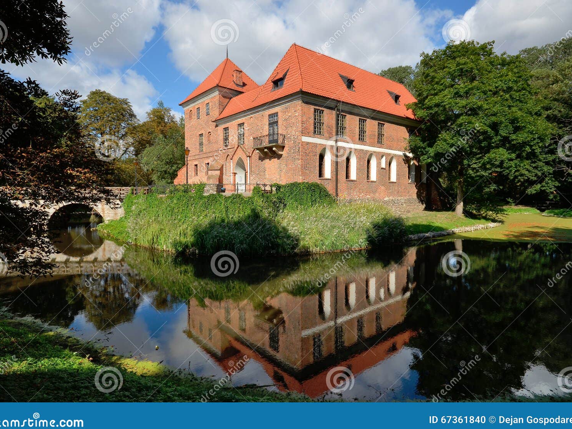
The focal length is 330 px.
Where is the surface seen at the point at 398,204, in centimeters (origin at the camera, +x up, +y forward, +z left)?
(90, 2892, -987)

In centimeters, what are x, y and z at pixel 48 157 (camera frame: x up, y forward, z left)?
(75, 427, 311)

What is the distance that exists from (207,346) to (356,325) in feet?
11.3

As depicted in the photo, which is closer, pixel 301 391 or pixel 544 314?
pixel 301 391

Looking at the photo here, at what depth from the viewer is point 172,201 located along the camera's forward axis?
19029 millimetres

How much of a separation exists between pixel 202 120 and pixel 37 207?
2966 centimetres

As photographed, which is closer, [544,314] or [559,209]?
[544,314]

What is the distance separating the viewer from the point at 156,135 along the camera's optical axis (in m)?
44.2

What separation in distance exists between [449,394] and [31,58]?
7738 millimetres

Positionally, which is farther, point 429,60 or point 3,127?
point 429,60

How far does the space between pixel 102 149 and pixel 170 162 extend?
34661 millimetres

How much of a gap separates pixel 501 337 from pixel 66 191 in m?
8.31

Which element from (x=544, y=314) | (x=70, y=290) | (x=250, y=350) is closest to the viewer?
(x=250, y=350)

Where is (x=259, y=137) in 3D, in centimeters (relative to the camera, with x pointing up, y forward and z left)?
(574, 2453, 203)

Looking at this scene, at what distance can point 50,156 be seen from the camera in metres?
4.30

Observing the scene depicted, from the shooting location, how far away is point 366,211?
19.6m

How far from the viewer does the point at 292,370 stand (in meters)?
5.68

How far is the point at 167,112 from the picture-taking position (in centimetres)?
4992

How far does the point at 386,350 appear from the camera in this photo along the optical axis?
21.2 feet

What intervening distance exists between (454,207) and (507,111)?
9.74m

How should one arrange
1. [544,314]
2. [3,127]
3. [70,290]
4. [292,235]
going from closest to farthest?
1. [3,127]
2. [544,314]
3. [70,290]
4. [292,235]

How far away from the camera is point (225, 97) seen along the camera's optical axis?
31703 millimetres

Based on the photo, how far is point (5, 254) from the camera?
4.44m
